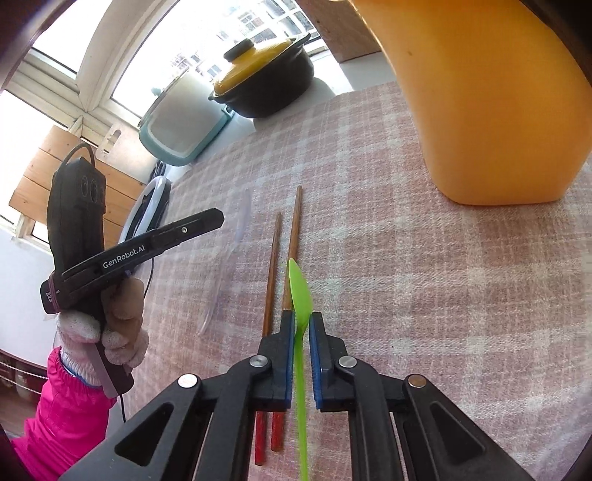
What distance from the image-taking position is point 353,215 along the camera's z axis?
161 mm

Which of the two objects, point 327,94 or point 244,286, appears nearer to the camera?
point 244,286

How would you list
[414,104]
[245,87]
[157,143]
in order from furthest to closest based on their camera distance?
1. [157,143]
2. [245,87]
3. [414,104]

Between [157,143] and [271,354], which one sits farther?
[157,143]

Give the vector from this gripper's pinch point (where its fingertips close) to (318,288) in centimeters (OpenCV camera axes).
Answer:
(1.3, -1.5, 2.8)

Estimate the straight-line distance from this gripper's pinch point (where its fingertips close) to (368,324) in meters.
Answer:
0.04

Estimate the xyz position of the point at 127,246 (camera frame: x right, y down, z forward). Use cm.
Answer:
(-11.2, -0.7, 11.9)

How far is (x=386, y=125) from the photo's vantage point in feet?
0.56

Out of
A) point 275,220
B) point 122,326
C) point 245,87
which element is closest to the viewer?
point 122,326

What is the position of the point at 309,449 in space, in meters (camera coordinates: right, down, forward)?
(0.008, 0.132, 0.115)

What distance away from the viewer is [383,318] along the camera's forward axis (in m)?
0.13

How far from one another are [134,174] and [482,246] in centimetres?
78.6

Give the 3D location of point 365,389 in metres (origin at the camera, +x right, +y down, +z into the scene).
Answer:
(0.022, 0.042, 0.062)

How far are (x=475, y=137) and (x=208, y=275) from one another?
25.2 centimetres

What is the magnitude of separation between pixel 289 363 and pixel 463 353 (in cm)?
9.5

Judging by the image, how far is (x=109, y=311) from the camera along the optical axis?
5.28 inches

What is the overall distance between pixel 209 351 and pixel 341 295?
0.14 meters

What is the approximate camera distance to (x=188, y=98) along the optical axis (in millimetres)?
307

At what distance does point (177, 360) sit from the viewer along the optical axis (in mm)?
222

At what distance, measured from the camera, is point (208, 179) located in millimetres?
320

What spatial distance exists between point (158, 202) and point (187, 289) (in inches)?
9.68

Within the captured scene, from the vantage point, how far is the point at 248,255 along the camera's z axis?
0.21 metres

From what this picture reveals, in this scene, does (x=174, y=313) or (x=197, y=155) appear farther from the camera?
(x=197, y=155)

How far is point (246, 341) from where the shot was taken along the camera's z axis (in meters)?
0.18

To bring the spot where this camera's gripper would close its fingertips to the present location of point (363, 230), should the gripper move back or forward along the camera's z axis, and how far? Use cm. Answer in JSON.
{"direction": "forward", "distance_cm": 2.3}

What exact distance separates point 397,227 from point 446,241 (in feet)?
0.11

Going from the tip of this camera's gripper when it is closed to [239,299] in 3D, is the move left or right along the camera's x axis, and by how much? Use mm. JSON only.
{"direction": "left", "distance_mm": 54}
